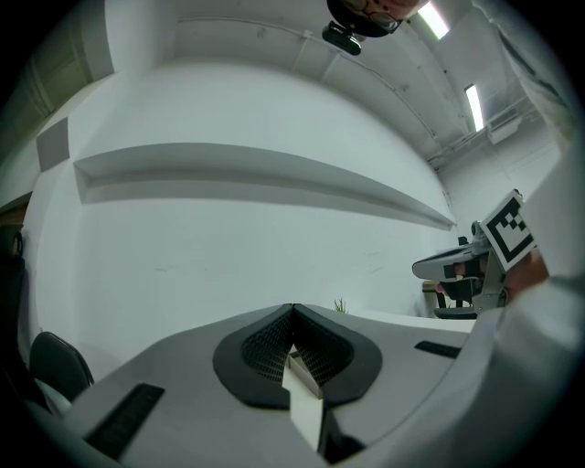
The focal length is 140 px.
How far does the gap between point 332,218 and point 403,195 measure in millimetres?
765

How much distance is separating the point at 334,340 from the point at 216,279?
51.4 centimetres

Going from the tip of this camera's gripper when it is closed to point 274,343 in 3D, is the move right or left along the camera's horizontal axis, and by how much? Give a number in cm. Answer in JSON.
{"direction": "left", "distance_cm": 1.9}

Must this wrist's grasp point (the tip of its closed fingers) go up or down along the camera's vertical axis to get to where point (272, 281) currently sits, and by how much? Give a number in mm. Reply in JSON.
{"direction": "down", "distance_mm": 138}

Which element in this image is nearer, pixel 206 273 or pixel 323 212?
pixel 206 273

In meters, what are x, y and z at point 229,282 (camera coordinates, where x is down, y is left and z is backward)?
(0.181, 0.233, -0.478)

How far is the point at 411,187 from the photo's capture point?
102.2 cm

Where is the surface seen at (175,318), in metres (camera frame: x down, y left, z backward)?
(0.304, 0.420, -0.366)

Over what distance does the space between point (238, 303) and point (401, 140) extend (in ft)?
9.42

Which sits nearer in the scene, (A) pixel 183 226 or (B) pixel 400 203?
(A) pixel 183 226

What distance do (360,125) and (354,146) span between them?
506 mm

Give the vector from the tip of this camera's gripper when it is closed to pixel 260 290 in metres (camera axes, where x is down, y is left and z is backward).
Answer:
(0.164, 0.132, -0.401)

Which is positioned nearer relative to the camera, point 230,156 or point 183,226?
point 183,226

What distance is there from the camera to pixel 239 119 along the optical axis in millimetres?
502

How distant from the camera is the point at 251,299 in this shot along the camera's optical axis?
490 millimetres

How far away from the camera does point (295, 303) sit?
21.47 inches

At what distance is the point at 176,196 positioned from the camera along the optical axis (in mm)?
482

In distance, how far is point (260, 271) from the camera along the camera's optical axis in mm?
532

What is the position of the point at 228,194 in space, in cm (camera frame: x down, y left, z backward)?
(-18.2, 28.4, -57.1)

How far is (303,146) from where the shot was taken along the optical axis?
584 millimetres

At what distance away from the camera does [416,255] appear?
104.6 centimetres

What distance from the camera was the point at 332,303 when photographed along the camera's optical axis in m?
0.61

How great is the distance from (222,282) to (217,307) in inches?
3.73

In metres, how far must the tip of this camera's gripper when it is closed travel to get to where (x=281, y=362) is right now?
0.05

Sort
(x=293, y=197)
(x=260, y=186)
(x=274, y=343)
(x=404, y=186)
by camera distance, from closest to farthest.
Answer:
1. (x=274, y=343)
2. (x=260, y=186)
3. (x=293, y=197)
4. (x=404, y=186)

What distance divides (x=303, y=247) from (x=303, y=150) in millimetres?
452

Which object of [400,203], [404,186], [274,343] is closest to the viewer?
[274,343]
